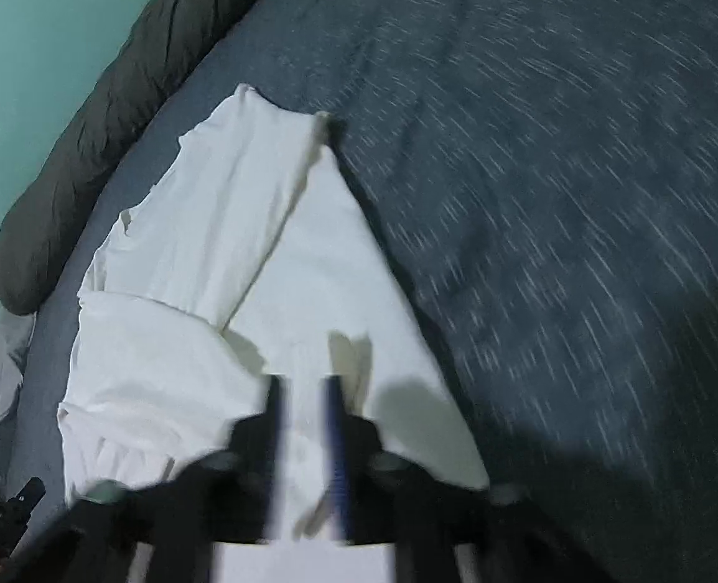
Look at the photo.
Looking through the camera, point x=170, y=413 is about 9 in away.
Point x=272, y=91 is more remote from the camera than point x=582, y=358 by 9 in.
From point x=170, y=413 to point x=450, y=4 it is 14 in.
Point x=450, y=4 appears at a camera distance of 8 in.
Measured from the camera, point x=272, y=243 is 9 in away.
